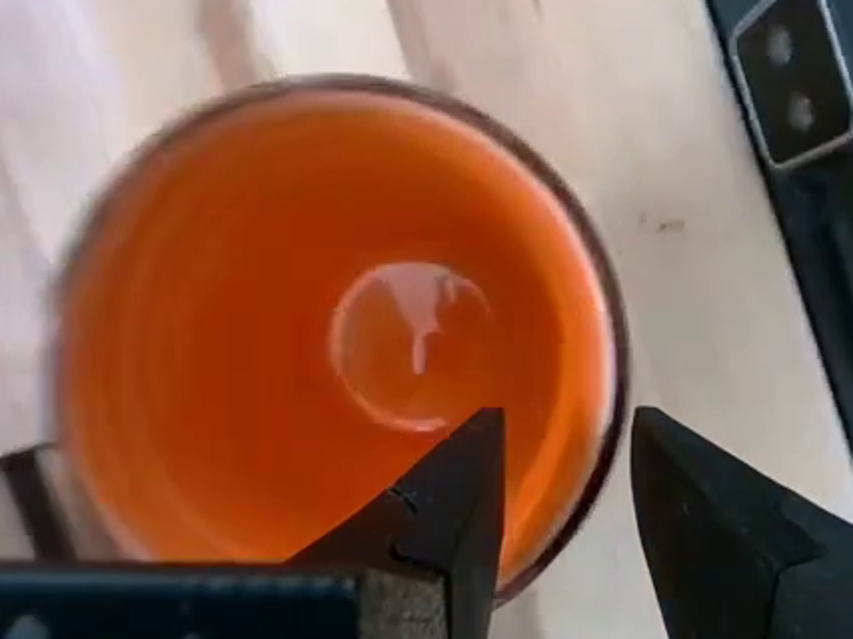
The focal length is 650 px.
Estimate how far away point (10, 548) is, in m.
0.152
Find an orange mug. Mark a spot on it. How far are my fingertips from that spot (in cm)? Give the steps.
Where the fingertips would meet: pixel (578, 439), depth ≈ 11.0 cm
Orange mug: pixel (316, 176), depth ≈ 11.5 cm
Forward = object depth - fingertip depth = 11.5 - 11.0 = 0.5 cm
Right of the fingertips ≈ -4.6 cm
Down from the fingertips ≈ -4.6 cm
Total distance = √(forward² + right² + down²) = √(0.5² + (-4.6)² + (-4.6)²) = 6.5 cm
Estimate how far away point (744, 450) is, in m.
0.201
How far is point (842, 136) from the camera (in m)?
0.156
